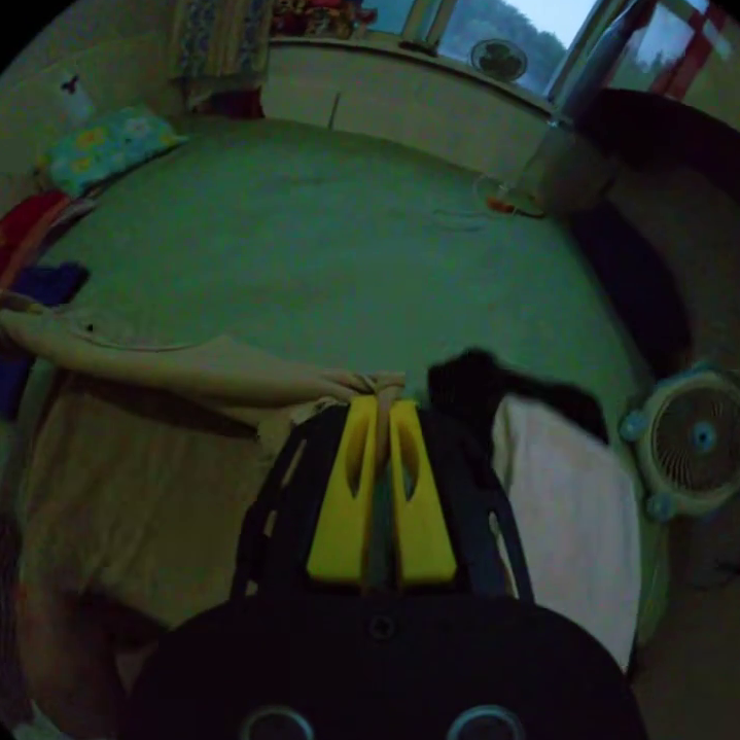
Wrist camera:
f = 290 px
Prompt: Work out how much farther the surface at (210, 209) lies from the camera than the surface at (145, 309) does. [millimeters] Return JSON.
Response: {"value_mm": 239}

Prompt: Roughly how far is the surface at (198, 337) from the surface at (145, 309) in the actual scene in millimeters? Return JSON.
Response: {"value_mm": 170}

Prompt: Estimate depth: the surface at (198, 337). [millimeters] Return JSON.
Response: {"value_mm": 514}

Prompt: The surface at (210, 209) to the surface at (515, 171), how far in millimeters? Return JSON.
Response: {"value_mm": 1786}

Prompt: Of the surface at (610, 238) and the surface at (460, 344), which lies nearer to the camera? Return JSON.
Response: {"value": "surface at (460, 344)"}

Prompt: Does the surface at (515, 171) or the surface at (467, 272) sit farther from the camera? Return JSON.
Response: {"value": "surface at (515, 171)"}

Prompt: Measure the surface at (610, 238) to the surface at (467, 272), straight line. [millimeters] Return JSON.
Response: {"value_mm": 1148}

